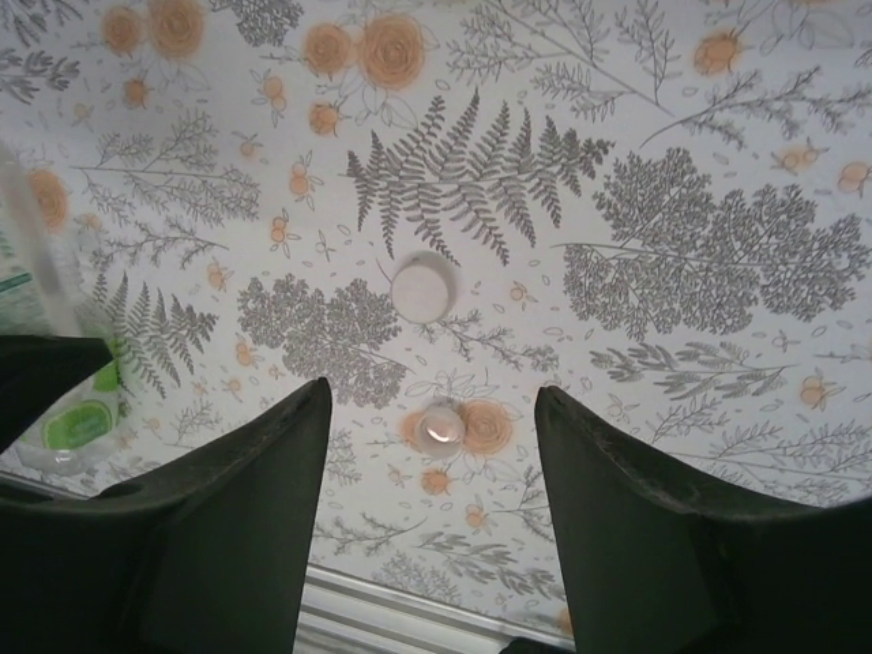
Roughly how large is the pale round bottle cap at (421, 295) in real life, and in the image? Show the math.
Actual size ≈ 3.8 cm
Edges: (421, 262), (421, 323)
Apparent size = 323 - 262 = 61 px
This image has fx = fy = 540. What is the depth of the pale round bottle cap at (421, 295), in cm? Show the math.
Distance = focal length * actual size / apparent size = 540 * 3.8 / 61 = 33.6 cm
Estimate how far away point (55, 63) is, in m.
0.369
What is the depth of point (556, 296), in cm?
32.3
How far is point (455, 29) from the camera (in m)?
0.299
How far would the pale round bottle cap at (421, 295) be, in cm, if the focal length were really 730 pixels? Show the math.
Distance = focal length * actual size / apparent size = 730 * 3.8 / 61 = 45.5 cm
